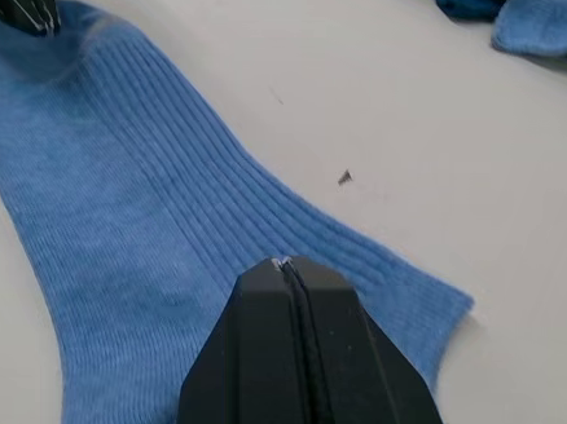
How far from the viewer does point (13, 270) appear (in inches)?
5.42

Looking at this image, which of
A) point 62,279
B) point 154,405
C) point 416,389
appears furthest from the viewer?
point 62,279

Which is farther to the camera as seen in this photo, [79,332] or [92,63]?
[92,63]

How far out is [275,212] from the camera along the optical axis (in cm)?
15.2

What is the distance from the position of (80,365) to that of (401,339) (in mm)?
80

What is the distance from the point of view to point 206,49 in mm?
214

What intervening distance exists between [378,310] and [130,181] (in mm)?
85

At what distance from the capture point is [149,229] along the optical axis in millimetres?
145

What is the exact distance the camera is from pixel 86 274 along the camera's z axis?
5.22 inches

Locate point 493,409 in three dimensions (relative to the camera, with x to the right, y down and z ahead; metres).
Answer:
(0.050, 0.047, 0.124)

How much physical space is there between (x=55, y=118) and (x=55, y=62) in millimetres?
31

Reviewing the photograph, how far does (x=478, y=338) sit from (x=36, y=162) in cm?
14.1

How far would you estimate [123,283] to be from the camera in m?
0.13

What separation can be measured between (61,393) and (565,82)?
22.5 centimetres

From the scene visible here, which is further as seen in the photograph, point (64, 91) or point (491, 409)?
point (64, 91)

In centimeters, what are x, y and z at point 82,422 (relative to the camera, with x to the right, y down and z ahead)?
(-4.5, 4.7, 10.7)

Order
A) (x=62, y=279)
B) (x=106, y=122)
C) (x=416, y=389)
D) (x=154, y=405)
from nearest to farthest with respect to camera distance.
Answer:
(x=416, y=389), (x=154, y=405), (x=62, y=279), (x=106, y=122)

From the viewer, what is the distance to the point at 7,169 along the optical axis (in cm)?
15.7

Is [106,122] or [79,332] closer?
[79,332]

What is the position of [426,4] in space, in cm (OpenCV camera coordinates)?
(7.0, -10.3, 25.8)

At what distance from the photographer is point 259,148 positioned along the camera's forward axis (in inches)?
6.98

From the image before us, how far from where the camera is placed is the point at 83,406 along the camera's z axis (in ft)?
0.36
